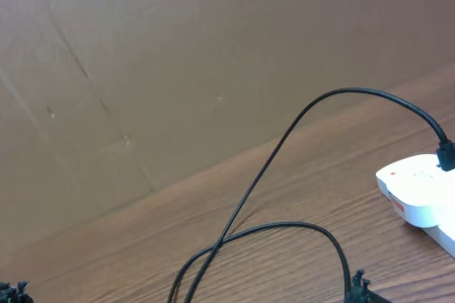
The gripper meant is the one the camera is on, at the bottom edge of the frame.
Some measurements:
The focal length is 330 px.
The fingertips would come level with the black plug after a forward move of 6.7 inches.
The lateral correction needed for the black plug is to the right.
